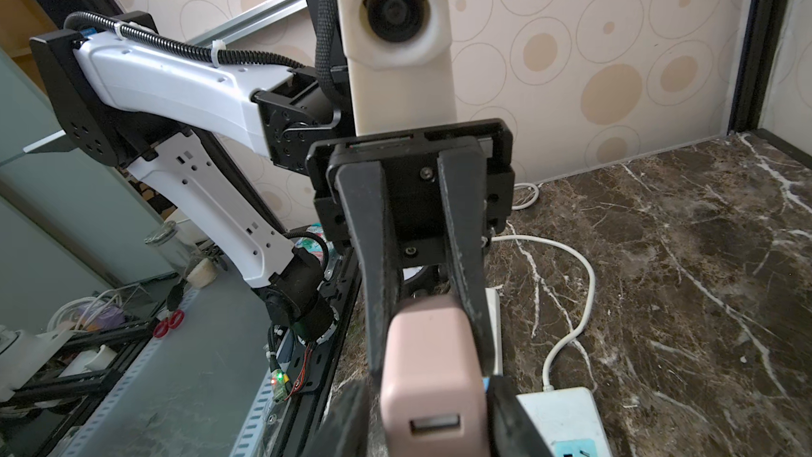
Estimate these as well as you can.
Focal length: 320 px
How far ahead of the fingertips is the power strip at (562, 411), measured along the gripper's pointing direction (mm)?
137 mm
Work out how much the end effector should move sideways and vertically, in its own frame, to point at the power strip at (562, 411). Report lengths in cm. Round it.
Right by 13 cm, down by 21 cm
